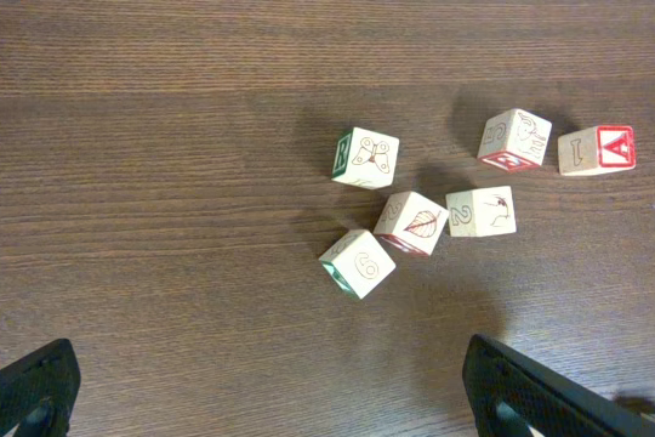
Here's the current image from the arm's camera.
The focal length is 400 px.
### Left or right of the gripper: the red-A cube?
Right

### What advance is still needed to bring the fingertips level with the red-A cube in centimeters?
19.4 cm

